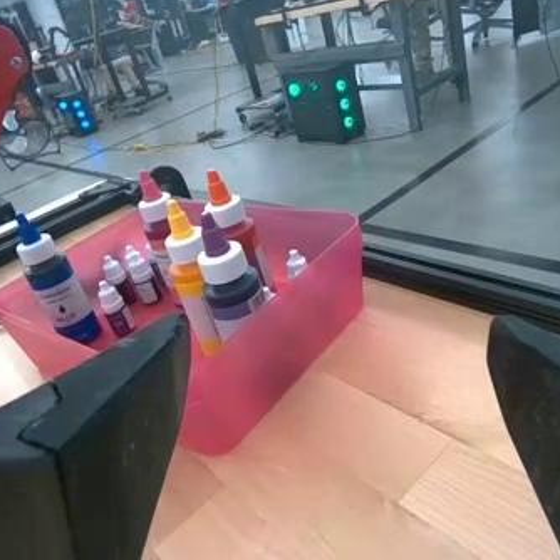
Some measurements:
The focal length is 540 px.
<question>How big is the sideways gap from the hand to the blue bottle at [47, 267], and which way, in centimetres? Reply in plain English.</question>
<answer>The lateral move that lines the hand up with the blue bottle at [47, 267] is 19.1cm to the left.</answer>
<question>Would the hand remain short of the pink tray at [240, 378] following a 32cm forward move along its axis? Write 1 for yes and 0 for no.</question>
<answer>0</answer>
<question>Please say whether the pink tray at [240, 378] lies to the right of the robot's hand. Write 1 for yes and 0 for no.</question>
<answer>0</answer>
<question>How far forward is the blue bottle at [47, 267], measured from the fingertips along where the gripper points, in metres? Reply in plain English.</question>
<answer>The blue bottle at [47, 267] lies ahead of the gripper tips, along the gripper axis, by 0.269m.</answer>
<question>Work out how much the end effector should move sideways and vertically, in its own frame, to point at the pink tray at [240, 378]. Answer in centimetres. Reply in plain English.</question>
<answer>The sideways and vertical offset from the gripper's axis to the pink tray at [240, 378] is 4.2cm to the left and 11.3cm down.</answer>
